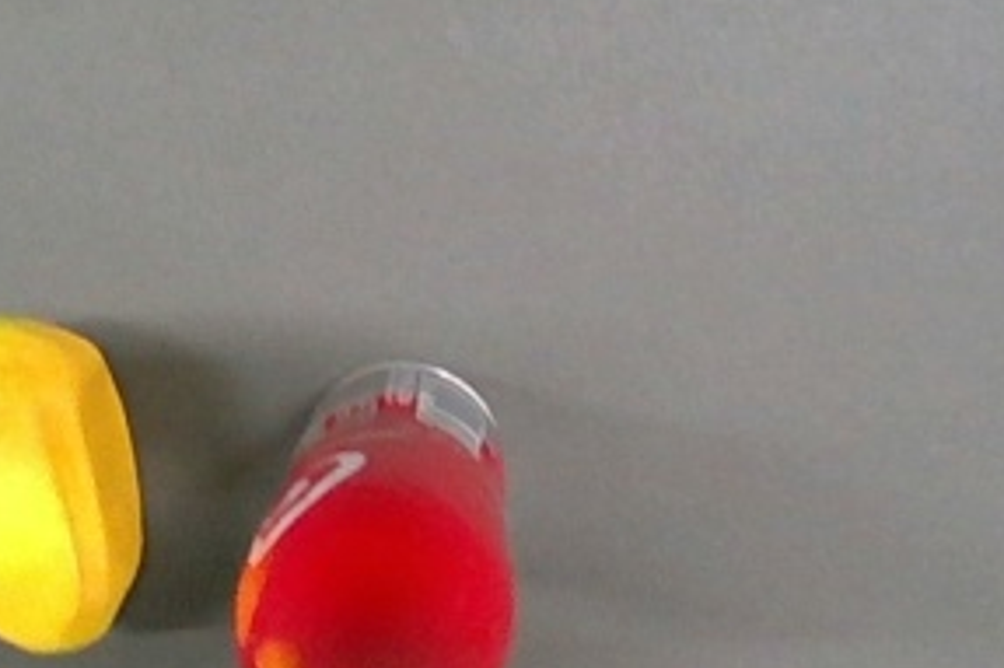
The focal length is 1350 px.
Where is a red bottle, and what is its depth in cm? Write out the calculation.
Pixel: (376, 585)
Edges: (239, 647), (508, 647)
Span in pixels = 508 - 239 = 269 px
Actual span ≈ 4.6 cm
Distance = focal length * actual span / span in pixels = 1350 * 4.6 / 269 = 23.1 cm
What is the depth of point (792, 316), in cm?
34.3
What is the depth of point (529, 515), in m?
0.35
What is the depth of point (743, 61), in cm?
32.4
